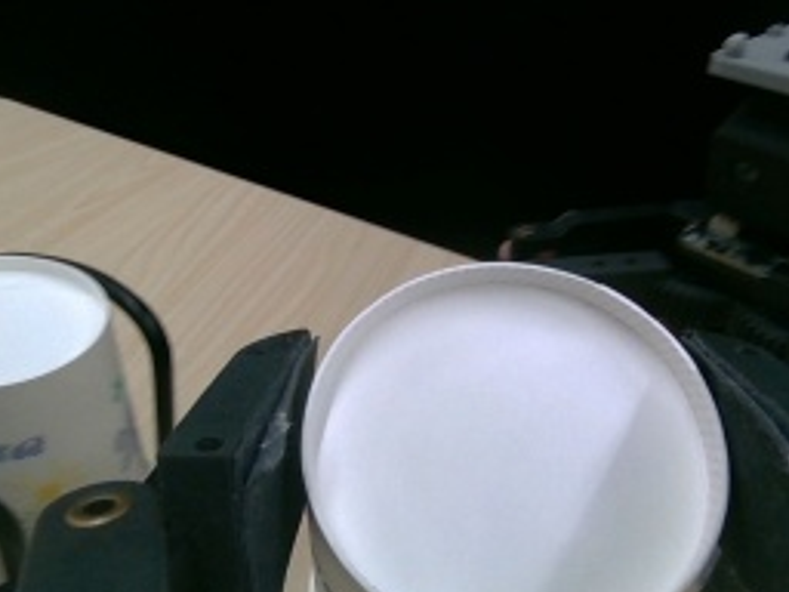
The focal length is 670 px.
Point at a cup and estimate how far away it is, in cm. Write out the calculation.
Position in the image: (516, 451)
Edge pixels: (306, 484), (725, 484)
Span in pixels = 725 - 306 = 419 px
True span ≈ 4.9 cm
Depth = focal length * true span / span in pixels = 670 * 4.9 / 419 = 7.8 cm
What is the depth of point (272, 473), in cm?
7.8
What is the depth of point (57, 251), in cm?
41.2
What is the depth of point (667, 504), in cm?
7.9
